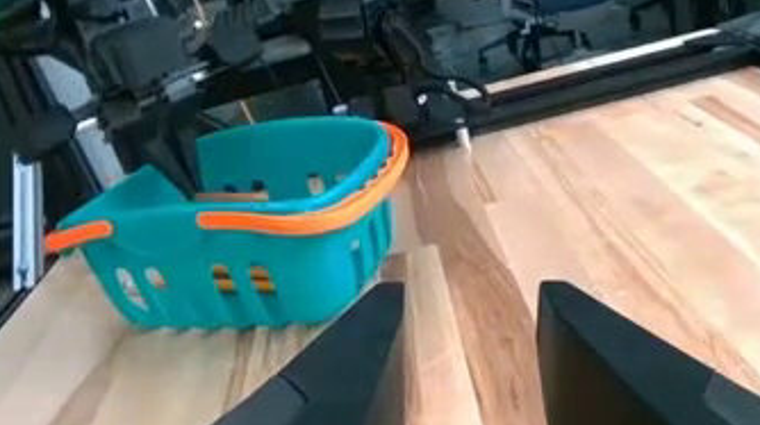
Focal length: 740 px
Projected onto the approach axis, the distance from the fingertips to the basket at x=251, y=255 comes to 33 cm.
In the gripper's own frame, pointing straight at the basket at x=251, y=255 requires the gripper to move down.
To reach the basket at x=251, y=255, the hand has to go left.
